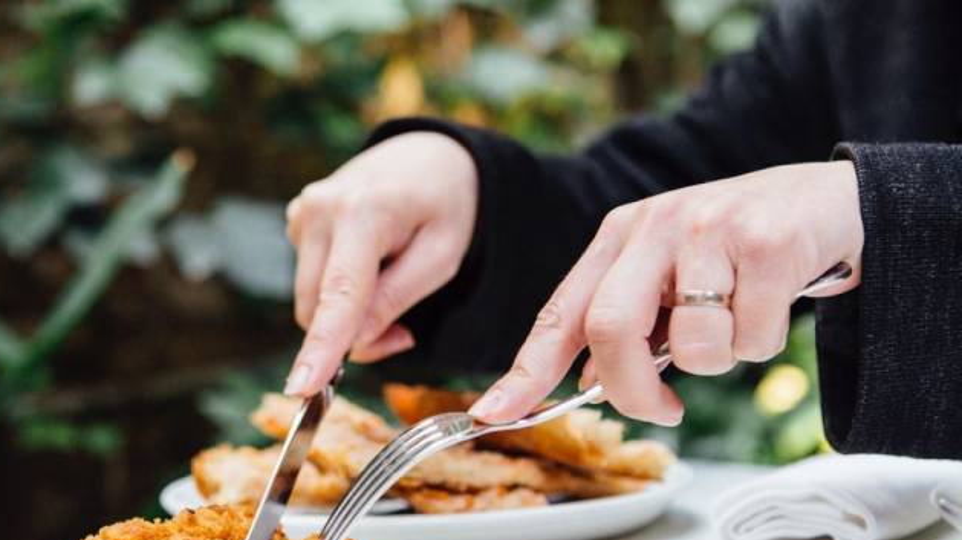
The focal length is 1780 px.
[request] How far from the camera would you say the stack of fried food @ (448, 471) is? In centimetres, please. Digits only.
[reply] 81.3
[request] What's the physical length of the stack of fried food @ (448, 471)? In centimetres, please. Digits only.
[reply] 22.3
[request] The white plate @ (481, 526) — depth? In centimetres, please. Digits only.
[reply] 77.3
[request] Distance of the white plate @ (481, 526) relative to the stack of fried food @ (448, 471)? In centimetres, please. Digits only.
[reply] 4.7
